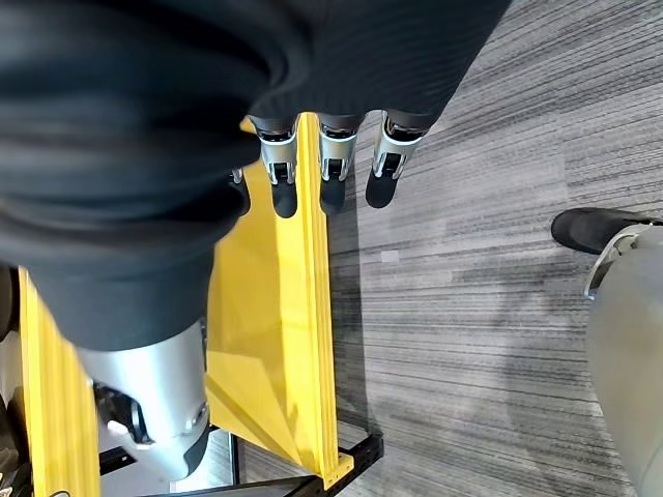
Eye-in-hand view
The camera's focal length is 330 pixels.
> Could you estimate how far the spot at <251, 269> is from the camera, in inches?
The spot at <251, 269> lies at roughly 26.4 inches from the camera.
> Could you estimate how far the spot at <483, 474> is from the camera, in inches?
The spot at <483, 474> lies at roughly 22.1 inches from the camera.
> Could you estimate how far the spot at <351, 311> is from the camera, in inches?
The spot at <351, 311> lies at roughly 28.5 inches from the camera.
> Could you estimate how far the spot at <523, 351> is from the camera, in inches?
The spot at <523, 351> lies at roughly 20.6 inches from the camera.
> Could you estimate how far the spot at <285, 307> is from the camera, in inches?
The spot at <285, 307> lies at roughly 23.4 inches from the camera.
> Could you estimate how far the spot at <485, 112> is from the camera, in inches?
The spot at <485, 112> lies at roughly 21.9 inches from the camera.
